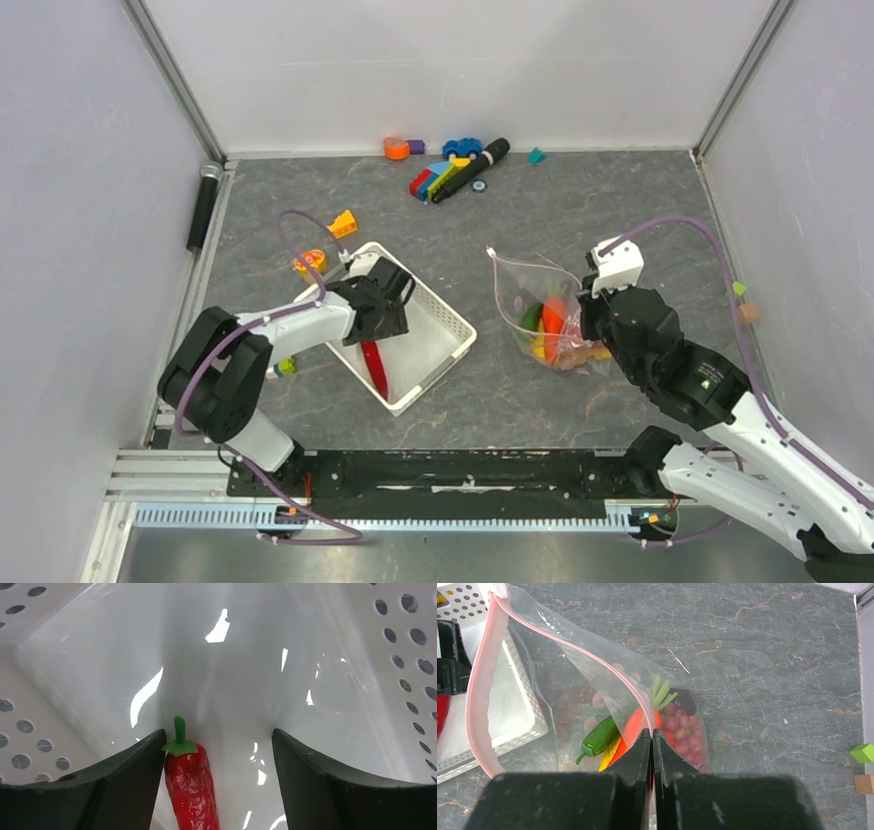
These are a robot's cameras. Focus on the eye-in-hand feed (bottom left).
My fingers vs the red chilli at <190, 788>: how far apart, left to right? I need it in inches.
0.6 left
